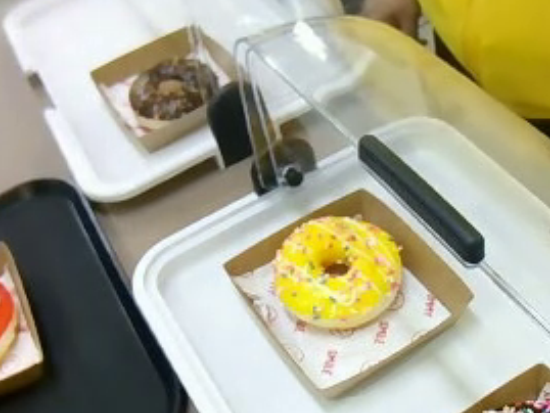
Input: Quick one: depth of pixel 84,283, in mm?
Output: 617 millimeters
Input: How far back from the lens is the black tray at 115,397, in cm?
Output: 53.0 centimeters
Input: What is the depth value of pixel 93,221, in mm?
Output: 652 millimeters
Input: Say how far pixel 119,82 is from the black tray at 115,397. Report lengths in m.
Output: 0.391 meters
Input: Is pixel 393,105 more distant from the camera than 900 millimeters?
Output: no
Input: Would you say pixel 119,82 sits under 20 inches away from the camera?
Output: no
